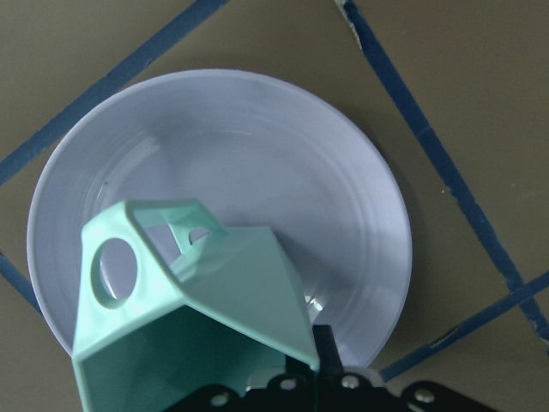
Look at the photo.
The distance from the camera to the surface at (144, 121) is 20.1 cm.
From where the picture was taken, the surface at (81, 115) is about 21.3 cm away.
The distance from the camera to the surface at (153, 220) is 19.3 cm.
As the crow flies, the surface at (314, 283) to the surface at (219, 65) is 13.2 cm.
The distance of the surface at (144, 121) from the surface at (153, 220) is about 5.1 cm.
